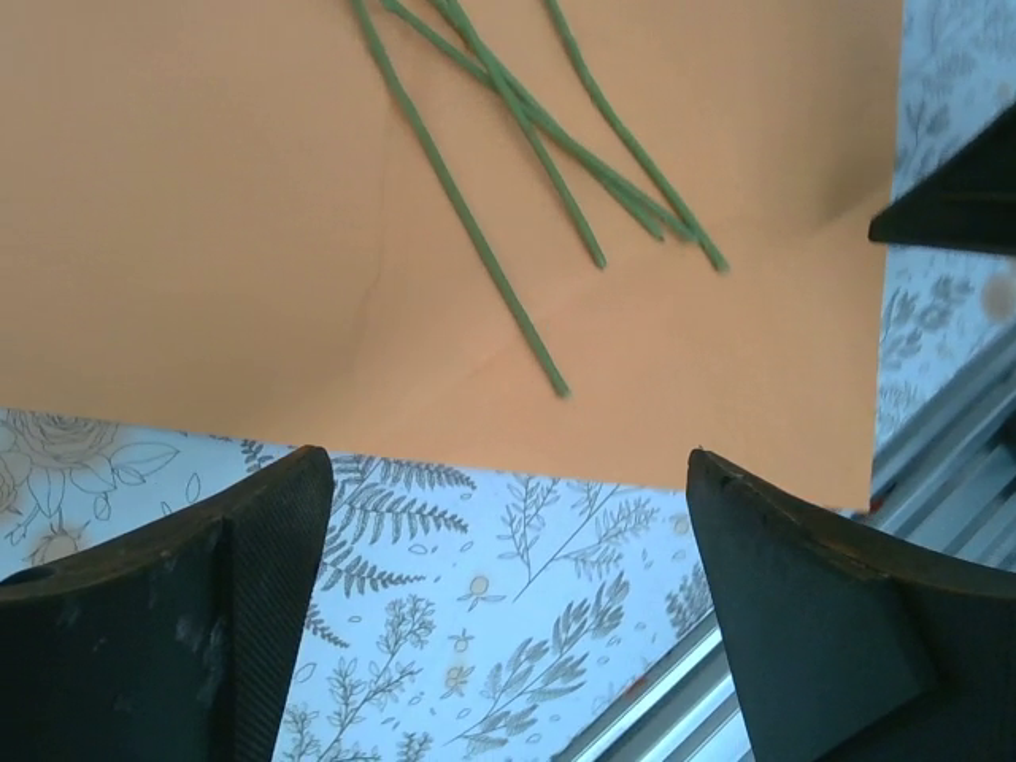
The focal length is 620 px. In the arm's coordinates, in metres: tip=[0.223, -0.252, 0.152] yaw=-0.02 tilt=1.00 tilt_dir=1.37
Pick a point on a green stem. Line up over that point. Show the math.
Green stem: at (488, 257)
Where the gripper would land: (430, 456)
Gap right in the picture: about 0.025 m
Gap up in the picture: about 0.093 m
Picture right, in the arm's axes = (cos(yaw), sin(yaw)) = (cos(-0.02), sin(-0.02)) = (1.000, -0.020)
Picture up, in the arm's axes = (-sin(yaw), cos(yaw)) = (0.020, 1.000)
Move = gap right * picture right + gap up * picture up = 0.025 * (1.000, -0.020) + 0.093 * (0.020, 1.000) = (0.027, 0.092) m
New position = tip + move = (0.223, -0.252) + (0.027, 0.092) = (0.250, -0.160) m
Distance to move = sqrt(0.027^2 + 0.092^2) = 0.096 m
Lined up to begin with (within 0.02 m)? 0.096 >= 0.02, so no
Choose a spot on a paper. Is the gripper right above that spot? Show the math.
Paper: at (238, 257)
Where the gripper would land: (430, 456)
Gap right in the picture: about -0.085 m
Gap up in the picture: about 0.085 m
Picture right, in the arm's axes = (cos(yaw), sin(yaw)) = (cos(-0.02), sin(-0.02)) = (1.000, -0.020)
Picture up, in the arm's axes = (-sin(yaw), cos(yaw)) = (0.020, 1.000)
Move = gap right * picture right + gap up * picture up = -0.085 * (1.000, -0.020) + 0.085 * (0.020, 1.000) = (-0.083, 0.087) m
New position = tip + move = (0.223, -0.252) + (-0.083, 0.087) = (0.140, -0.165) m
Distance to move = sqrt((-0.083)^2 + 0.087^2) = 0.120 m
Lined up (within 0.02 m)? 0.120 >= 0.02, so no
